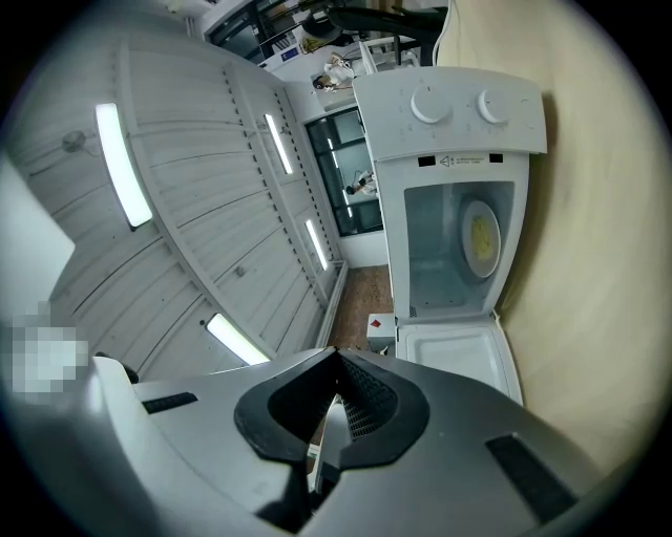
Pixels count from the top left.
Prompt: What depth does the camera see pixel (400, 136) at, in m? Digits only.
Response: 0.135

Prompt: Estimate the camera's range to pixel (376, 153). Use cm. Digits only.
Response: 15.5

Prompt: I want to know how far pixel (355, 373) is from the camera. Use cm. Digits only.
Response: 8.2

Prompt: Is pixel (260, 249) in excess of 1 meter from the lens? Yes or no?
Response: Yes

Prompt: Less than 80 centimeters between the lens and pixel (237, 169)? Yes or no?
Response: No

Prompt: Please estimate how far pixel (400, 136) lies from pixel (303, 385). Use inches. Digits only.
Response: 9.0

